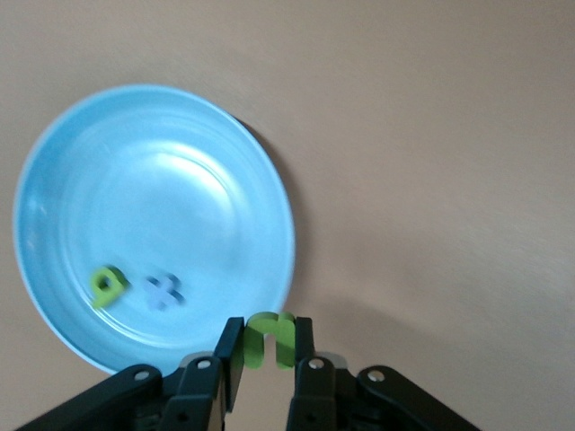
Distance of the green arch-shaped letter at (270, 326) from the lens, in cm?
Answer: I'd say 14.8 centimeters.
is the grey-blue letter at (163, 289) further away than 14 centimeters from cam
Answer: Yes
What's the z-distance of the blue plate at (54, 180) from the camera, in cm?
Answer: Depth: 24.7 centimeters.
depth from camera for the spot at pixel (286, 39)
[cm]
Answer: I'd estimate 22.8 centimeters.
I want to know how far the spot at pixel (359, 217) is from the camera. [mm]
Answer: Depth: 231 millimeters.
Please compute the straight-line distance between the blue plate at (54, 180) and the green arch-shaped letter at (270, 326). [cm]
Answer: I'd say 20.2 centimeters.
